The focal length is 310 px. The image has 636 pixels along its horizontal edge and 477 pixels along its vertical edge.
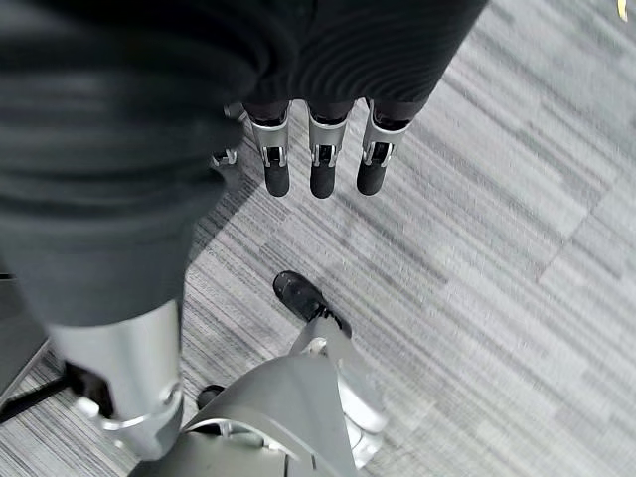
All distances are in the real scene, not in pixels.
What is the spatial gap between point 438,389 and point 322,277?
1.004ft

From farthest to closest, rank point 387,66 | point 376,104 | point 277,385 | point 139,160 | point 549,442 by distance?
point 549,442 > point 277,385 > point 376,104 > point 387,66 > point 139,160

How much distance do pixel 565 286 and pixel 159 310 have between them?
30.12 inches

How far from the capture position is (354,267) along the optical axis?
0.61 meters

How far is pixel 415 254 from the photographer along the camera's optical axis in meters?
0.61

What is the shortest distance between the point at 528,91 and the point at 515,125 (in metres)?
0.07

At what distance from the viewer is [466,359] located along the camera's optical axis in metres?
0.60

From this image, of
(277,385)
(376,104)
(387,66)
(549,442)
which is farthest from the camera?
(549,442)

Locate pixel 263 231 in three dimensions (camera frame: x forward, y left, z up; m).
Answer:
(0.614, 0.073, 0.045)

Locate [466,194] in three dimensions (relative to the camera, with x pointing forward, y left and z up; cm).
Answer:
(60.9, -32.4, 11.6)

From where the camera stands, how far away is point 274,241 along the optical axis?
61.2 cm

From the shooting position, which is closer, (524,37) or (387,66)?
(387,66)

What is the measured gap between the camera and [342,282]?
605mm

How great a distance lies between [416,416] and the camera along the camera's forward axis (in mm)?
594

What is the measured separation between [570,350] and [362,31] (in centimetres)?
77.2

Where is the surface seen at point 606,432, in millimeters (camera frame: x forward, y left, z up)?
(588, -595, -348)

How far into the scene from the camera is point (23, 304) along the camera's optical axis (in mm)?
298

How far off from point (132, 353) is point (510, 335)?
2.310ft

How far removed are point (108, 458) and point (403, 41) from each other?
80.3cm

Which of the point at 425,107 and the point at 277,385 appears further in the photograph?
the point at 425,107

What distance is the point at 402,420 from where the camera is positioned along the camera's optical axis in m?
0.59

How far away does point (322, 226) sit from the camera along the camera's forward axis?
61.1 cm

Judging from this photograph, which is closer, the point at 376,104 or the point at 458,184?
the point at 376,104
